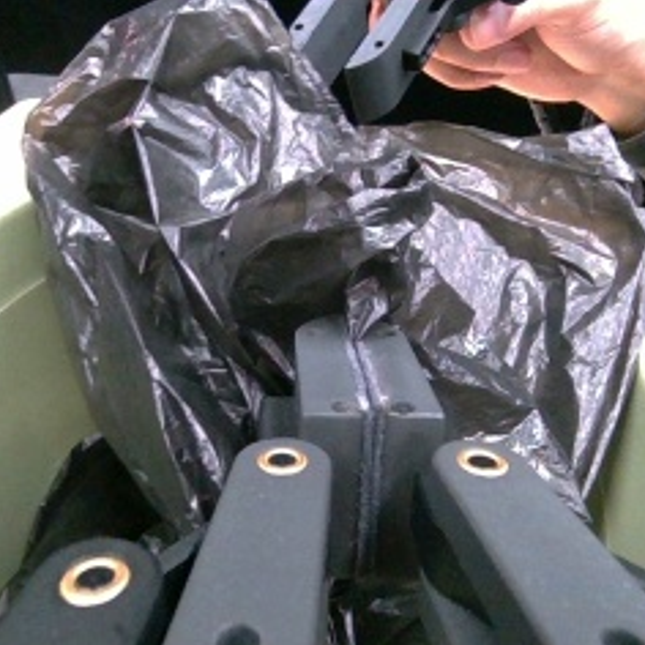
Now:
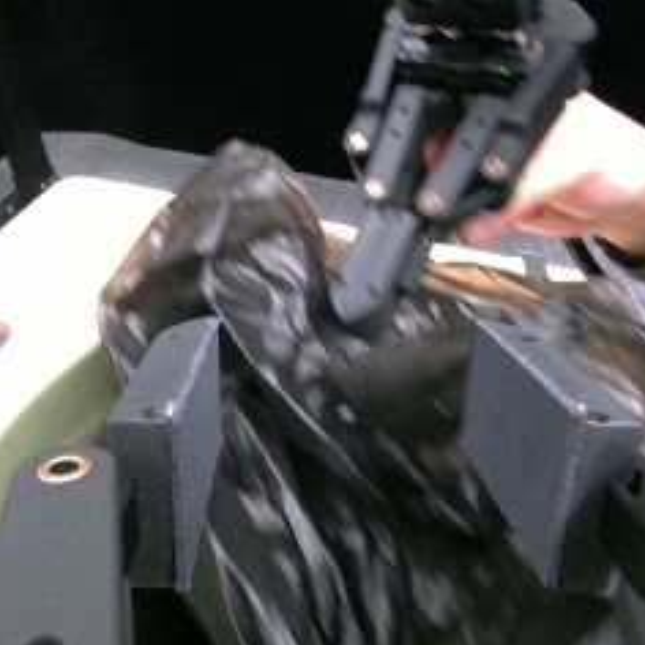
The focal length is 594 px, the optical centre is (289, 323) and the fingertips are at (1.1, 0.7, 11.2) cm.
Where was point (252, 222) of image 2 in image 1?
[202, 46]
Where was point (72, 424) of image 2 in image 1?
out of view
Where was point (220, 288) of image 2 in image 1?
[154, 119]
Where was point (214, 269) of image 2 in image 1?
[153, 99]
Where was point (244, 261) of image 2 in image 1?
[198, 101]
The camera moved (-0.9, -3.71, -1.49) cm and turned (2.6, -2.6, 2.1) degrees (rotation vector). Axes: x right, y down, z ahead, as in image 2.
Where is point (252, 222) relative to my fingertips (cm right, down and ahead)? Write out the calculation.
In image 1: (202, 46)
Lens distortion: small
Corrected for the turn = (202, 46) rotated by (-2.6, 2.6, -2.1) degrees = (221, 82)
Parallax in y = 82 − 222 = -140 px
Pixels from centre = 82 − 323 = -241 px
Depth = (focal length × move down − pixels from centre × move ahead) ÷ parallax = (594 × (-3.71) − (-241) × (-1.49)) ÷ (-140) = (-2203.74 − 359.09) ÷ (-140) = -2562.83 ÷ (-140) = 18.3 cm
Right of the camera = (x − centre x) × depth ÷ focal length = (252 − 289) × 18.3 ÷ 594 = -1.1 cm
Down from the camera = (y − centre y) × depth ÷ focal length = (222 − 323) × 18.3 ÷ 594 = -3.1 cm
Offset = (right, down, depth) − fingertips = (-1.1, -3.1, 18.3) − (1.1, 0.7, 11.2) = (-2.2, -3.8, 7.1) cm
Between the fingers? no
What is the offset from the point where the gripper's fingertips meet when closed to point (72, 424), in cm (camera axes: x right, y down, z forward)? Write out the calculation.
In image 1: out of view, so can't triangulate
Depth by eye ≈ 21.4 cm
Right of the camera = (x − centre x) × depth ÷ focal length = (72 − 289) × 21.4 ÷ 594 = -7.8 cm
Down from the camera = (y − centre y) × depth ÷ focal length = (424 − 323) × 21.4 ÷ 594 = 3.6 cm
Offset = (right, down, depth) − fingertips = (-7.8, 3.6, 21.4) − (1.1, 0.7, 11.2) = (-8.9, 2.9, 10.2) cm
Between the fingers? no
